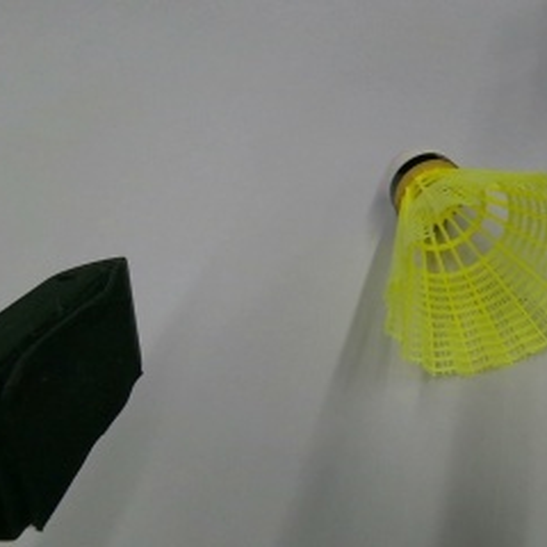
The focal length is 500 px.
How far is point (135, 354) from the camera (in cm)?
9.1
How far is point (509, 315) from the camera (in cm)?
16.1
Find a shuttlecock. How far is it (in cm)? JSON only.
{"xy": [493, 274], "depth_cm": 16.8}
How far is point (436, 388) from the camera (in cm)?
15.0
